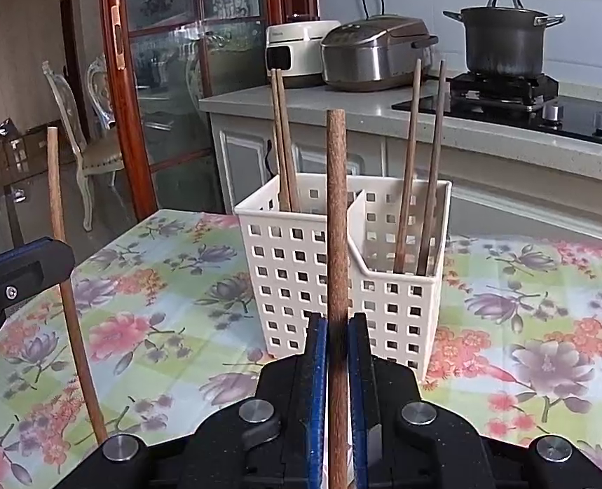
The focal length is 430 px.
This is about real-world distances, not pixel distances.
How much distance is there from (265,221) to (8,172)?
554.4cm

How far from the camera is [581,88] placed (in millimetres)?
959

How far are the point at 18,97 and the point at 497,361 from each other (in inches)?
237.91

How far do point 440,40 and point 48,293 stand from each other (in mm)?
1313

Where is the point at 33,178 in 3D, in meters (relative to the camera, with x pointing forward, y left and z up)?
(4.084, 2.963, 0.675)

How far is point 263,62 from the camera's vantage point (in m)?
1.72

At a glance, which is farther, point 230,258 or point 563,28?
point 563,28

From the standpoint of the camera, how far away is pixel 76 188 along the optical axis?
3543mm

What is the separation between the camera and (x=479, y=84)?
2.856ft

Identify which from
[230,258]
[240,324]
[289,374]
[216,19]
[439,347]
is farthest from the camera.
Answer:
[216,19]

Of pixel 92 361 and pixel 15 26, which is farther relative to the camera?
pixel 15 26

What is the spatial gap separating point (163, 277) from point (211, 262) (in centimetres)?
6.7

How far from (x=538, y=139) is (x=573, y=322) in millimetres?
379

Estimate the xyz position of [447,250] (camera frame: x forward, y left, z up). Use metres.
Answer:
(0.521, -0.183, -0.008)

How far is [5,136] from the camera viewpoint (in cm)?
455.7

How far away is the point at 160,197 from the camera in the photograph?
1591mm

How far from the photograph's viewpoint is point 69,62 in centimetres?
486.6

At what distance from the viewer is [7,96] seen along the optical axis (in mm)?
4394

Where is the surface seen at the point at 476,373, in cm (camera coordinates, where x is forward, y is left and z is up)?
(33.4, -14.7, -11.1)

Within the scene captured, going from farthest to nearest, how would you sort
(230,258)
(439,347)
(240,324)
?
(230,258) → (240,324) → (439,347)

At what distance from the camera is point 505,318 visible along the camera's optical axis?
391 millimetres

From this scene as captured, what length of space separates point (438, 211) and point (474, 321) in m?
0.14

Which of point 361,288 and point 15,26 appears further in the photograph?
point 15,26
